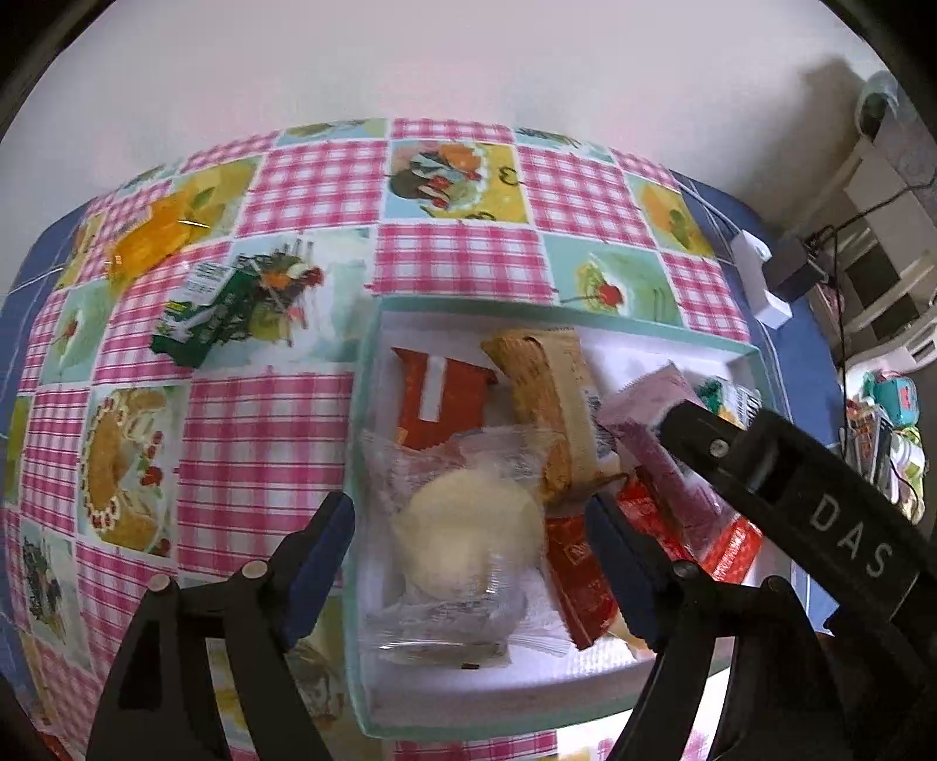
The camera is 19.2 cm above the tabletop.
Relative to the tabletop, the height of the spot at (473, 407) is 2.8 cm.
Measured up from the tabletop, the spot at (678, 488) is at 5.1 cm.
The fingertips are 5.8 cm off the tabletop.
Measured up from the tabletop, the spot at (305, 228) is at 0.0 cm.
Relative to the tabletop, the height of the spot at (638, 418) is 5.5 cm.
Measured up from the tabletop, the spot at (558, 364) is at 4.5 cm.
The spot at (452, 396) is 2.8 cm above the tabletop.
